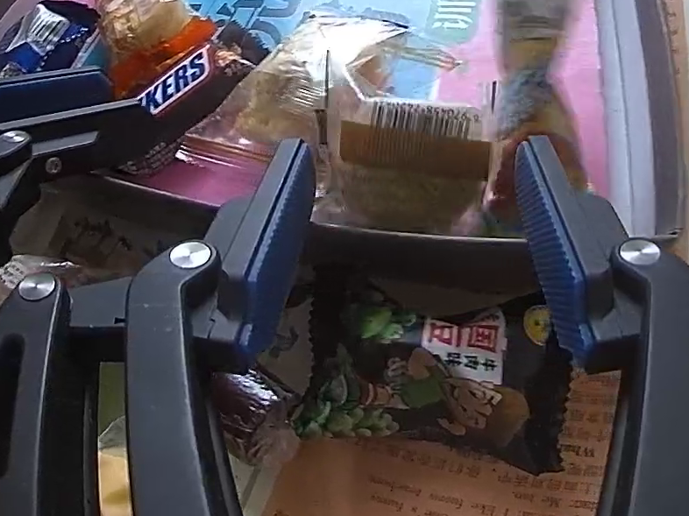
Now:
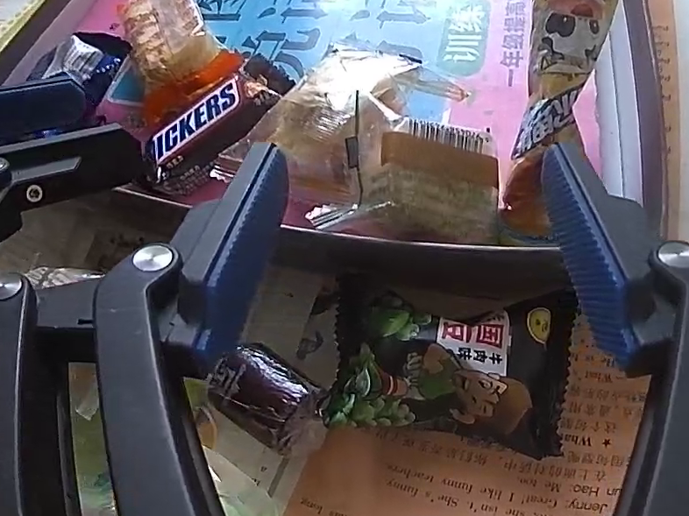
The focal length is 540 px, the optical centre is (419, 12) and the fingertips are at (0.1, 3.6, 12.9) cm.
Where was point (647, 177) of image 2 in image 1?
[658, 158]
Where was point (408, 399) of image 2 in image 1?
[391, 408]
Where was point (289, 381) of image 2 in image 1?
[258, 386]
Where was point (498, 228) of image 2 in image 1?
[487, 217]
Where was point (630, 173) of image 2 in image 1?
[639, 153]
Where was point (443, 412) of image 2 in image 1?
[430, 421]
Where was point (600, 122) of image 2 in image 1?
[604, 97]
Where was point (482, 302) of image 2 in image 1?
[474, 298]
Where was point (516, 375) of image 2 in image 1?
[512, 383]
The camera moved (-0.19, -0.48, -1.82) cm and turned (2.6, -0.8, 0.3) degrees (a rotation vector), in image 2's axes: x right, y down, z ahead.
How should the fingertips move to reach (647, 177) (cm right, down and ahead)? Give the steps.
Same point in image 1: (658, 158)
Lens distortion: significant, but it mostly cancels in the depth
With the camera's turn undone = (658, 158) rotated by (-2.6, 0.8, -0.3) degrees = (671, 184)
Shift in x = 671 - 647 = 24 px
Pixels from centre = 671 - 419 = 252 px
Depth = (focal length * move right - pixels from centre * move ahead) / shift = (540 * (-0.19) - 252 * (-1.82)) / 24 = (-102.6 - (-458.64)) / 24 = 356.04 / 24 = 14.8 cm
Right of the camera ~ 6.9 cm
Down from the camera ~ 5.0 cm
Offset = (right, down, depth) - fingertips = (6.9, 5.0, 14.8) - (0.1, 3.6, 12.9) = (6.8, 1.4, 1.9) cm
Between the fingers? no
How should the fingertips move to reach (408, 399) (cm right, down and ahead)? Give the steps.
Same point in image 1: (391, 408)
Lens distortion: significant, but it mostly cancels in the depth
With the camera's turn undone = (391, 408) rotated by (-2.6, 0.8, -0.3) degrees = (400, 447)
Shift in y = 447 - 399 = 48 px
Pixels from centre = 447 - 12 = 435 px
Depth = (focal length * move down - pixels from centre * move ahead) / shift = (540 * (-0.48) - 435 * (-1.82)) / 48 = (-259.2 - (-791.7)) / 48 = 532.5 / 48 = 11.1 cm
Right of the camera ~ -0.3 cm
Down from the camera ~ 9.8 cm
Offset = (right, down, depth) - fingertips = (-0.3, 9.8, 11.1) - (0.1, 3.6, 12.9) = (-0.4, 6.2, -1.8) cm
Between the fingers? no
